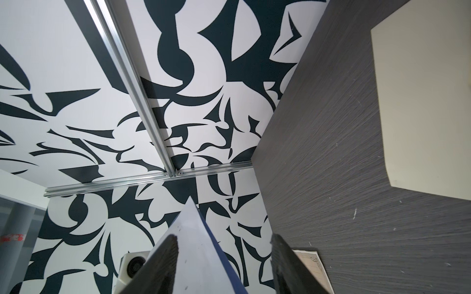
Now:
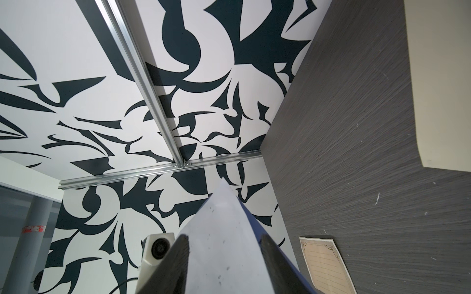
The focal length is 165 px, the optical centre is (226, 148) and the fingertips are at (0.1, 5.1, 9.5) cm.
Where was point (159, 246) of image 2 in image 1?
[135, 265]
